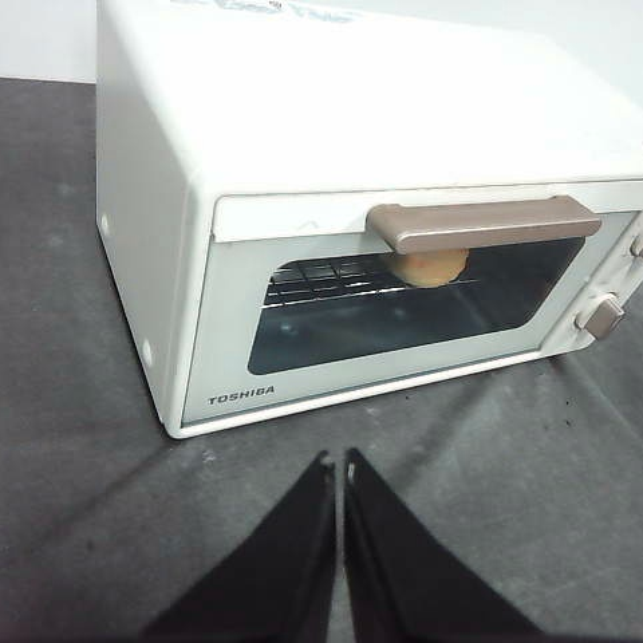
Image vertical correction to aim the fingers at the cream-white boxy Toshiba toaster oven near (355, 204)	up
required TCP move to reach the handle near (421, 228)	right: 0.036 meters; up: 0.016 meters; forward: 0.156 meters
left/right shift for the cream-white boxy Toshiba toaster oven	right: 0.007 meters
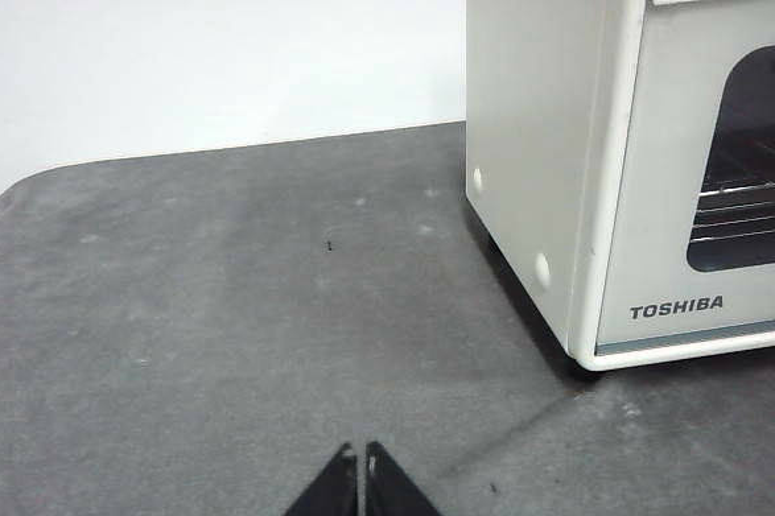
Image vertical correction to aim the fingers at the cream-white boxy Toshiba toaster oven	up
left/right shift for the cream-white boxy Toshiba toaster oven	right: 0.088 meters
